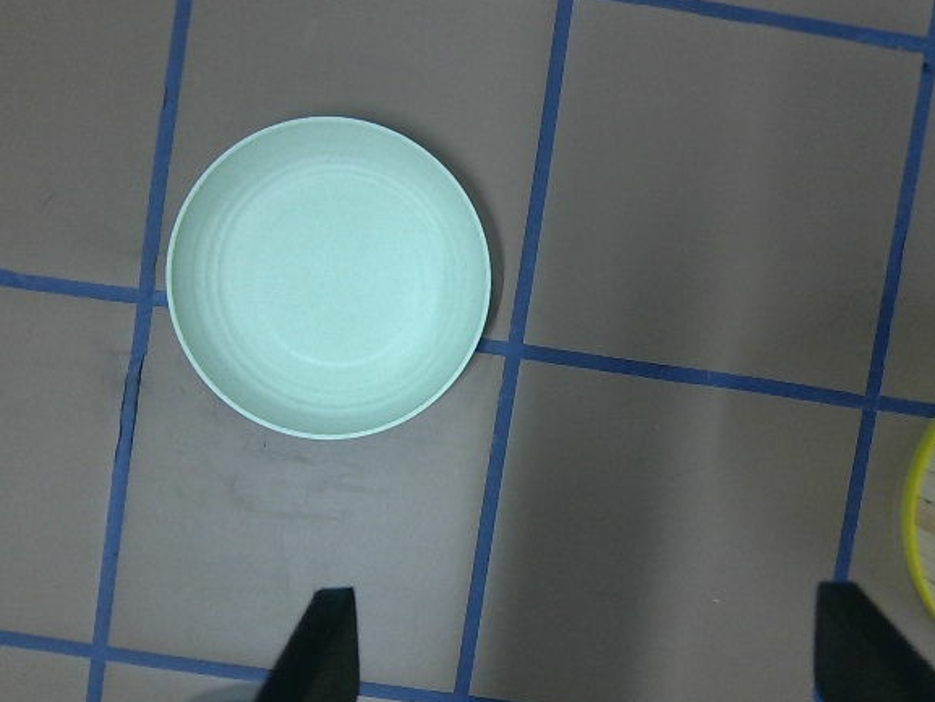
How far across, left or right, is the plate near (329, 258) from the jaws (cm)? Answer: 13.9 centimeters to the left
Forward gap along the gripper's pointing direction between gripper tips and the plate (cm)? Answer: 33.7 centimeters
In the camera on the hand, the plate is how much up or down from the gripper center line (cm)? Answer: 7.1 centimeters up
